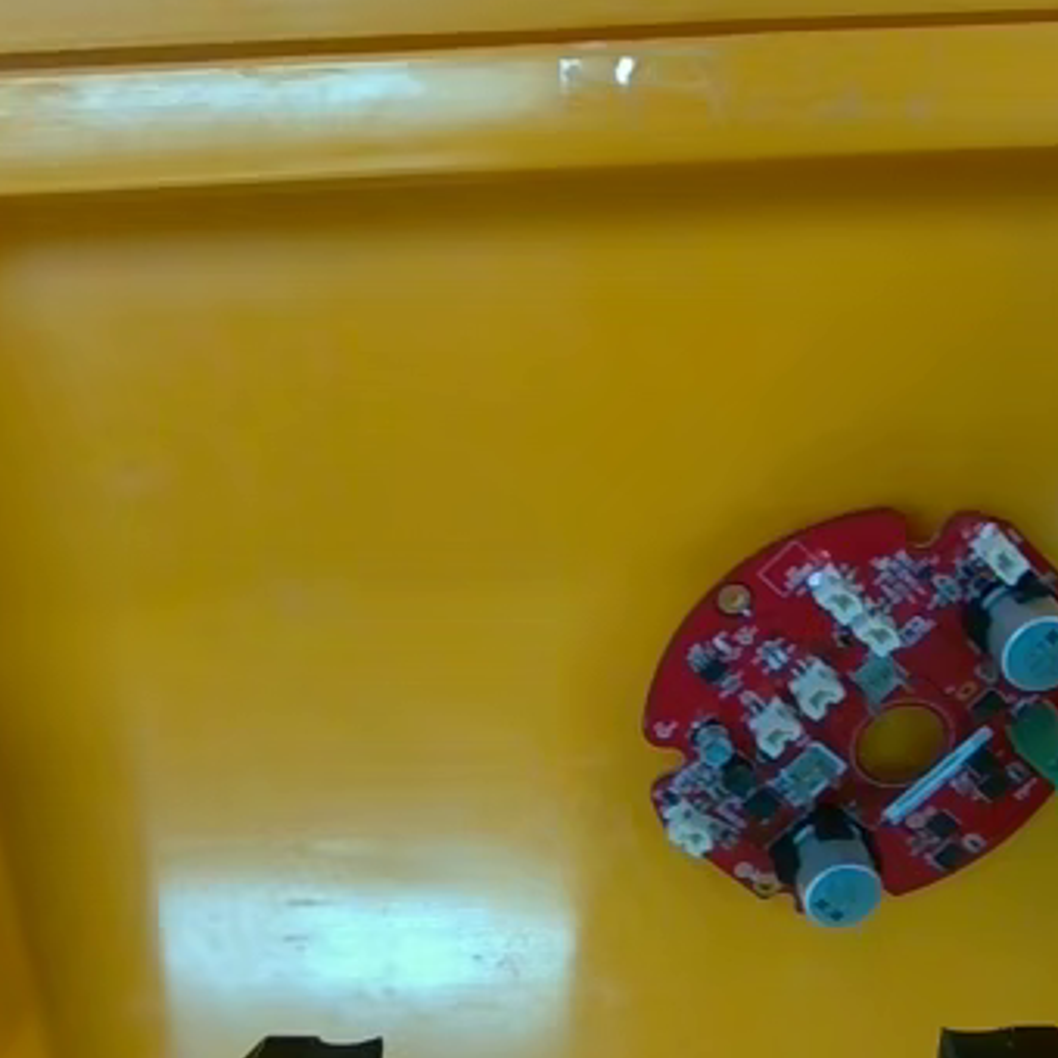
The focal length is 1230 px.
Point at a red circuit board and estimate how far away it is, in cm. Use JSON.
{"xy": [754, 658], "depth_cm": 23.2}
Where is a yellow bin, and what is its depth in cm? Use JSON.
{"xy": [418, 138], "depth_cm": 15.5}
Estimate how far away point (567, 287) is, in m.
0.223
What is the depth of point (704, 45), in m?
0.153
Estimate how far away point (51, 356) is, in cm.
22.5
